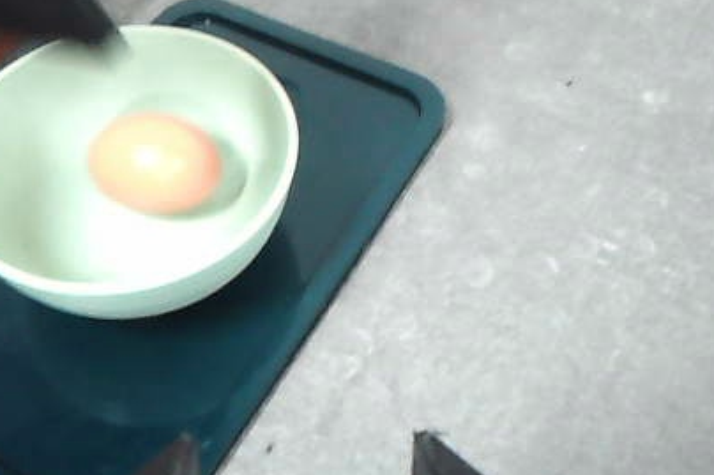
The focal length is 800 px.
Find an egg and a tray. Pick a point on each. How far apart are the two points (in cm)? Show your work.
Egg: at (154, 161), depth ≈ 32.3 cm
Tray: at (36, 403), depth ≈ 30.8 cm
Difference across the image ≈ 10.4 cm
Depth difference = 32.3 - 30.8 = 1.5 cm
Total distance = √(difference across the image² + depth difference²) = √(10.4² + 1.5²) = 10.5 cm
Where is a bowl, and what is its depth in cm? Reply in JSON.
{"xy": [25, 209], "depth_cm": 32.5}
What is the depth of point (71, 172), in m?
0.343
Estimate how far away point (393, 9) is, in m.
0.434
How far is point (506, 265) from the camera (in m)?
0.344
